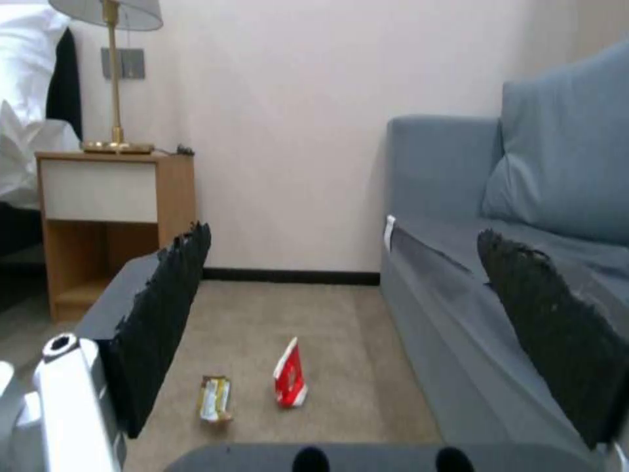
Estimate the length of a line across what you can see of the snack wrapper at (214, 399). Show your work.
True size ≈ 7.0 cm
Endpoints: (199, 399), (228, 399)
Apparent size = 228 − 199 = 29 px
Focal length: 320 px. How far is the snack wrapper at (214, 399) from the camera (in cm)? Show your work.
Depth = focal length × true size / apparent size = 320 × 7.0 / 29 = 77.2 cm
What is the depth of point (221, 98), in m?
1.381
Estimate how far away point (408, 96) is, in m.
1.375
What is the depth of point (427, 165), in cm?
125.0
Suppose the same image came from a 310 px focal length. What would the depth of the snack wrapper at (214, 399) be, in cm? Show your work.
Depth = focal length × true size / apparent size = 310 × 7.0 / 29 = 74.8 cm
